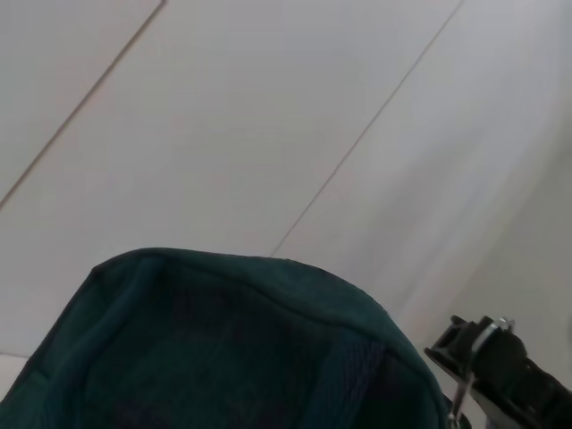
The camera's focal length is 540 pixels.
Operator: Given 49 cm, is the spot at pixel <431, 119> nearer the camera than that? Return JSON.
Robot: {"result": false}
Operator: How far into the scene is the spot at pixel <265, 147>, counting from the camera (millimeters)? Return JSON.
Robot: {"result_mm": 612}
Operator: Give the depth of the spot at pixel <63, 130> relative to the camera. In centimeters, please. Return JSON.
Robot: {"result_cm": 41.9}
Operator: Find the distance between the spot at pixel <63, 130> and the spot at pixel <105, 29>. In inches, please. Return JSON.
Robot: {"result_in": 3.2}
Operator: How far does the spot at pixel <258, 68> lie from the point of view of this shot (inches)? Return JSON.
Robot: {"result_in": 21.2}
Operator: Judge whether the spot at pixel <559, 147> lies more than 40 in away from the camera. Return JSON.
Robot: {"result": true}
